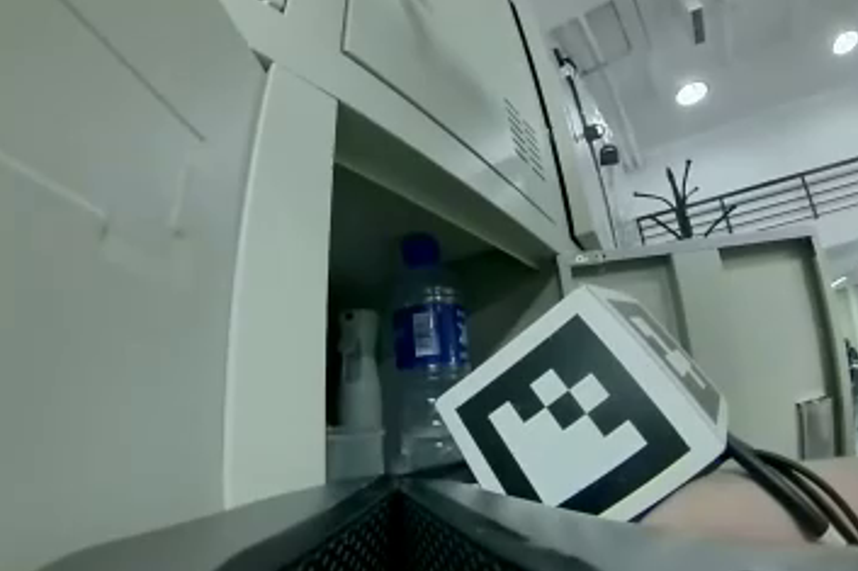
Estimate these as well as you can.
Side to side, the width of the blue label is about six centimetres.
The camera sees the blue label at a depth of twenty-eight centimetres.
